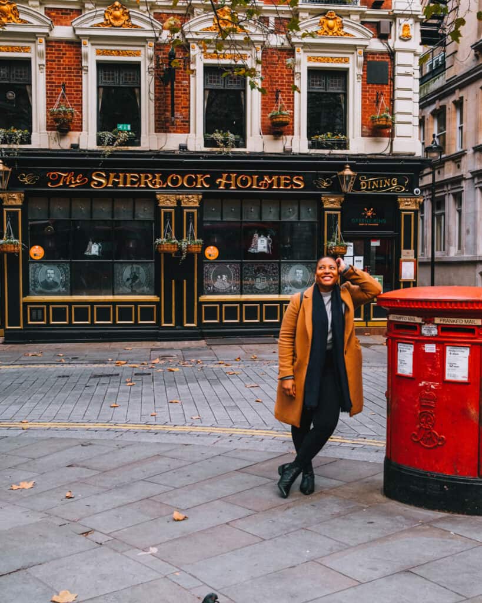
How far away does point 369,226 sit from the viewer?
1733 centimetres

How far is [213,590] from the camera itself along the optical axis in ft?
12.7

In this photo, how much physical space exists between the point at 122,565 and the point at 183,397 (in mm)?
5448

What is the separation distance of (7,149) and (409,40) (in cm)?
1024

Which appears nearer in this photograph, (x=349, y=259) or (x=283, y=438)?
(x=283, y=438)

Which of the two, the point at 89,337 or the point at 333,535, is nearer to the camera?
the point at 333,535

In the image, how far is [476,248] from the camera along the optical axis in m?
28.4

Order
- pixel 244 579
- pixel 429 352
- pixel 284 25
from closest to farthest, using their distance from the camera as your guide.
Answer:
pixel 244 579
pixel 429 352
pixel 284 25

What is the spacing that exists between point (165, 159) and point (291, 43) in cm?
425

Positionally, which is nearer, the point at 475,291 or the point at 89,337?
the point at 475,291

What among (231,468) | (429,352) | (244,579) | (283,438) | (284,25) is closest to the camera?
(244,579)

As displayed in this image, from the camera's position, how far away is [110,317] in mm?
16438

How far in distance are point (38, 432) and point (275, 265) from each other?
10177mm

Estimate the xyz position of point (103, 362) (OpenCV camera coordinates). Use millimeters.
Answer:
(-2663, 1178, 13281)

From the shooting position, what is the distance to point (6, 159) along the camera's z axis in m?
15.5

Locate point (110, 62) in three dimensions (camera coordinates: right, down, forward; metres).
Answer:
(-3.10, -5.68, 16.31)

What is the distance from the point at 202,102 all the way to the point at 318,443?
12631 mm

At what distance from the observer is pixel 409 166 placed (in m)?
17.1

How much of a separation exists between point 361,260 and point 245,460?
462 inches

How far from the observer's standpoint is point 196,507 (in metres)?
5.24

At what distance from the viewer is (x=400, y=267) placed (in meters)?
17.3

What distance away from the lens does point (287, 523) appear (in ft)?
16.0

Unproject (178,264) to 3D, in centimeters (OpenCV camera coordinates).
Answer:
(-151, -88, 1647)
